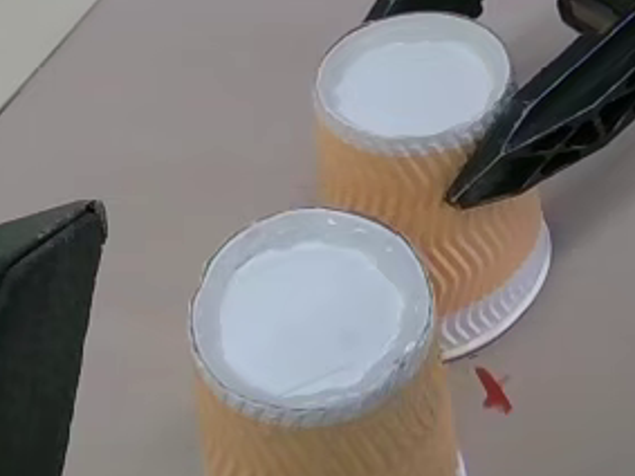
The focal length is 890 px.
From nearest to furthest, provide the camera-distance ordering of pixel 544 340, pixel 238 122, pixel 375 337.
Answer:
pixel 375 337 → pixel 544 340 → pixel 238 122

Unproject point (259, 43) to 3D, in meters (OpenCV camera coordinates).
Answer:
(-0.025, -0.084, 0.380)

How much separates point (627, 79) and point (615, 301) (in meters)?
0.083

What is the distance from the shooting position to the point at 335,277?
7.49 inches

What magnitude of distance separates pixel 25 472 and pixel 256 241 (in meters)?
0.122

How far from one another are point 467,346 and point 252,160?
4.39 inches

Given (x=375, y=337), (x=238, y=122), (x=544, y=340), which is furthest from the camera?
(x=238, y=122)

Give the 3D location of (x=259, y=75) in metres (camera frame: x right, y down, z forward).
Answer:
(-0.024, -0.068, 0.365)

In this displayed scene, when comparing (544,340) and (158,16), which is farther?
(158,16)

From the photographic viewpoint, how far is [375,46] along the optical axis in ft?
0.790

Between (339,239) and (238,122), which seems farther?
(238,122)

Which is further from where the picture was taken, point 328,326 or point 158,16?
point 158,16

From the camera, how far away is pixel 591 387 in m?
0.258

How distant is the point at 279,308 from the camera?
18.6 cm

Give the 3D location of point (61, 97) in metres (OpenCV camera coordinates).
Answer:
(-0.106, -0.059, 0.368)

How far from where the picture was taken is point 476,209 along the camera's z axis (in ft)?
0.769

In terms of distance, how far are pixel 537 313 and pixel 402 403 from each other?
0.352 feet

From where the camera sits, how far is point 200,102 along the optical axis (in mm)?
358

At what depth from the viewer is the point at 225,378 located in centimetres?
17.9

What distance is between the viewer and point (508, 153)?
0.219 meters

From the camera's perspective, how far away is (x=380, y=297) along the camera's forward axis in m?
0.185

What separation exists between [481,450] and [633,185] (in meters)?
0.114

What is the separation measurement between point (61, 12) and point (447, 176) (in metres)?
0.253
